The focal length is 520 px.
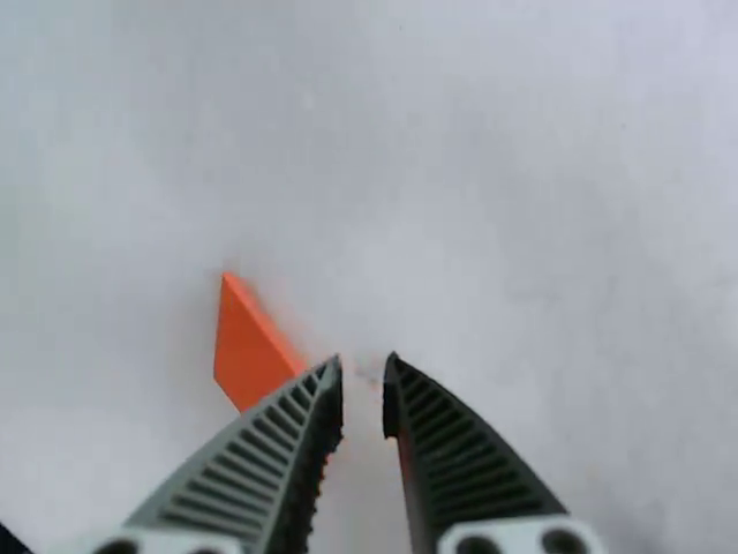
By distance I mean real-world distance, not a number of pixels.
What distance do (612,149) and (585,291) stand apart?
0.149 feet

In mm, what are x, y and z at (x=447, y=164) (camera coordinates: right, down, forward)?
(25, -35, 164)

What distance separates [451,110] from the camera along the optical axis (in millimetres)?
160

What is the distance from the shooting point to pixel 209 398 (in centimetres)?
18.7

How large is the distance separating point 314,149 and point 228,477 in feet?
0.350

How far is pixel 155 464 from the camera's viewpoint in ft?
0.640

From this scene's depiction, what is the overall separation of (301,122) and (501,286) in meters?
0.083

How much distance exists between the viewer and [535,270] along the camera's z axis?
6.71 inches

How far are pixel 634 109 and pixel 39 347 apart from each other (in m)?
0.213

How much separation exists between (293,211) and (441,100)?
58 mm

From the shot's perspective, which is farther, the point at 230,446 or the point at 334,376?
the point at 334,376

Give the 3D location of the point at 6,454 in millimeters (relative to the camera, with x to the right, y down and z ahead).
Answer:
(-137, 67, 196)

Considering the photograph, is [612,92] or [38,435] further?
[38,435]

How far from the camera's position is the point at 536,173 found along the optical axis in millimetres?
163

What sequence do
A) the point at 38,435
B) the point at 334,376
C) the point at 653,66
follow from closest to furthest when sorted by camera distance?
the point at 334,376, the point at 653,66, the point at 38,435

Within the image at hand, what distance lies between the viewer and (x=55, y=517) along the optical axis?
0.203 m

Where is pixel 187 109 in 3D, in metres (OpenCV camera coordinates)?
(-0.057, -0.052, 0.164)

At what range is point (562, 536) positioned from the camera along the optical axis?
0.246ft

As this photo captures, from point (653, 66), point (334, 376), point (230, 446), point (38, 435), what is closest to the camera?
point (230, 446)

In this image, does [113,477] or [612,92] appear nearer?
[612,92]

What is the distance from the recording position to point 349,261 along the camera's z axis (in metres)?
0.172

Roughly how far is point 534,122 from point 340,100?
60 millimetres

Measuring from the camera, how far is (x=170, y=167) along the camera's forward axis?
6.61 inches
